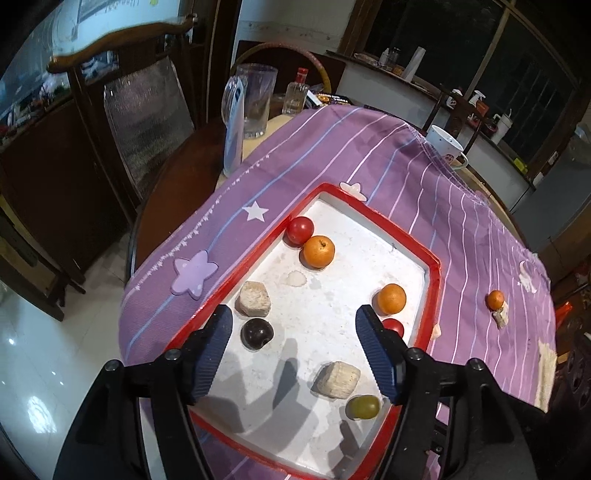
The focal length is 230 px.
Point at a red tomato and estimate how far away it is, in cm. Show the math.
Location: (300, 230)
Edge pixels: (289, 222), (307, 240)
Apparent size = sqrt((307 - 289)**2 + (240 - 222)**2) = 25 px
True size ~ 2.8 cm
Depth = focal length * true size / apparent size = 230 * 2.8 / 25 = 25.8 cm
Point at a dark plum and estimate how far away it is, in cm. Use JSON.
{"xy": [257, 333], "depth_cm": 17.7}
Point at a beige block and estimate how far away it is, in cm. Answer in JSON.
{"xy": [254, 298], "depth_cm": 18.6}
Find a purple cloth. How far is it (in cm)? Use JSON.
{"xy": [332, 148], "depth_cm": 35.9}
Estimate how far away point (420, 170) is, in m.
0.450
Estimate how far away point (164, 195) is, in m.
0.296
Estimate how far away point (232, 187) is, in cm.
29.2
